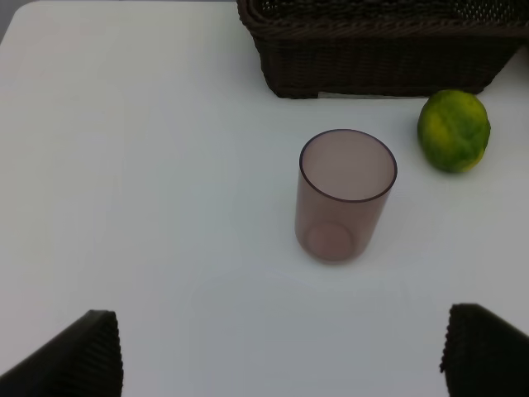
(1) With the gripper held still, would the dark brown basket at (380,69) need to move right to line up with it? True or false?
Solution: False
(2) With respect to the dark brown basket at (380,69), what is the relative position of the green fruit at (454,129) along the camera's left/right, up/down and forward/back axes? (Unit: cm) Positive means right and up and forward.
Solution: 4.9, -6.6, -5.9
